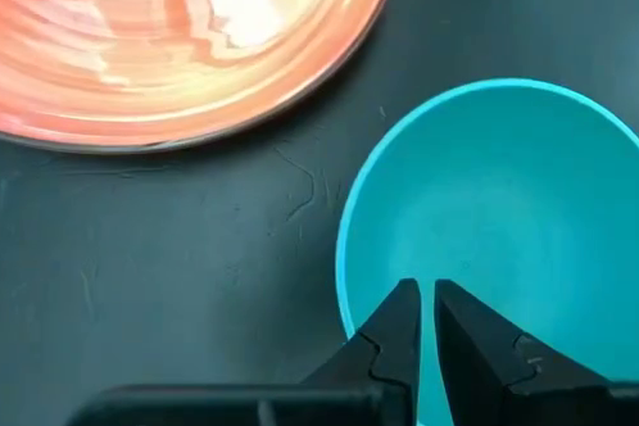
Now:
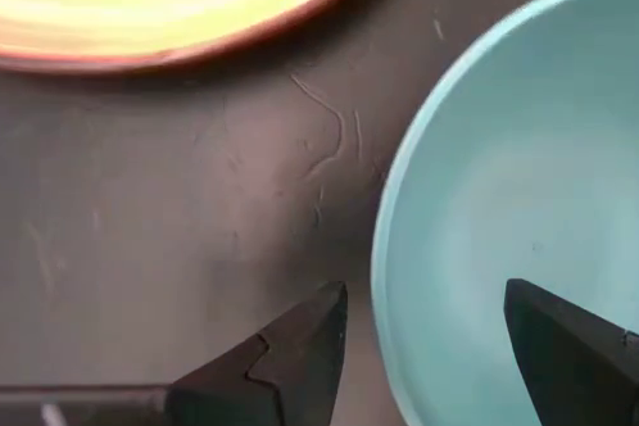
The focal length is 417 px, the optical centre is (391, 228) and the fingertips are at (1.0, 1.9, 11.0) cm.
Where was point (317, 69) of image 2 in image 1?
[293, 143]
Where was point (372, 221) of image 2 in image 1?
[334, 249]
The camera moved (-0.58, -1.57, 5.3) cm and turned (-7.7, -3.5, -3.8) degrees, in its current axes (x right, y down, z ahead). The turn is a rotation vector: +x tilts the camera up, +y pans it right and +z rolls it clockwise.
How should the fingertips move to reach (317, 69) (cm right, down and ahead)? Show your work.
Match in image 1: (293, 143)
Lens distortion: small
With the camera's turn undone = (293, 143) rotated by (7.7, 3.5, 3.8) degrees = (324, 78)
Parallax in y = 78 - 69 = 9 px, too small to triangulate
Depth ~ 15.8 cm
Right of the camera = (x - centre x) * depth / focal length = (317 - 391) * 15.8 / 417 = -2.8 cm
Down from the camera = (y - centre y) * depth / focal length = (69 - 228) * 15.8 / 417 = -6.0 cm
Offset = (right, down, depth) - fingertips = (-2.8, -6.0, 15.8) - (1.0, 1.9, 11.0) = (-3.8, -7.9, 4.8) cm
Between the fingers? no
